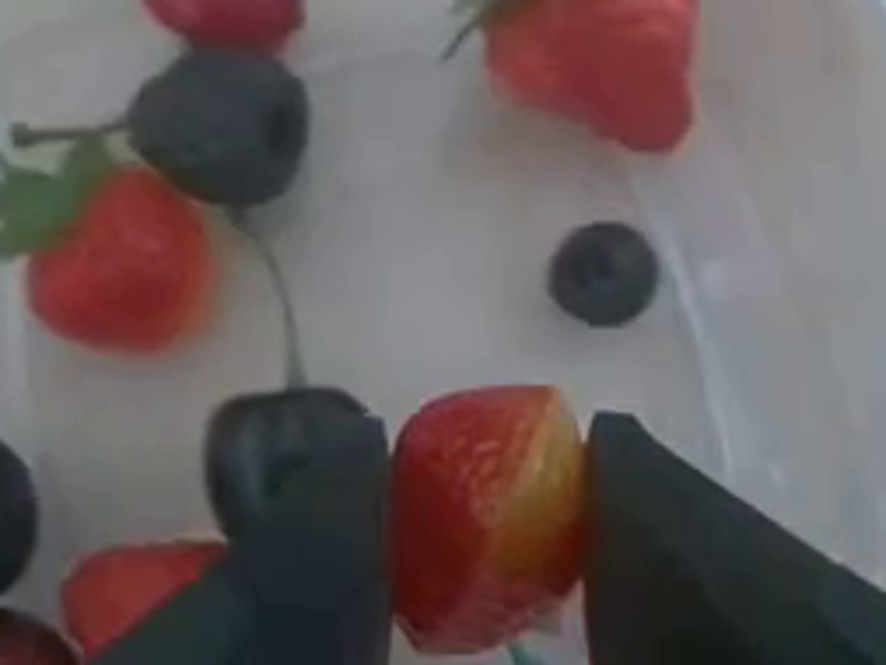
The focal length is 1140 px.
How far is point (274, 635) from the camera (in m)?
0.065
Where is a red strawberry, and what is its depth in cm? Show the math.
Pixel: (485, 516)
Endpoints: (488, 386), (488, 649)
Apparent size = 649 - 386 = 263 px
Real size ~ 2.3 cm
Depth = focal length * real size / apparent size = 1140 * 2.3 / 263 = 10.0 cm
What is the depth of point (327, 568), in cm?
7.4
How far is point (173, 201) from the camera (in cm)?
15.9
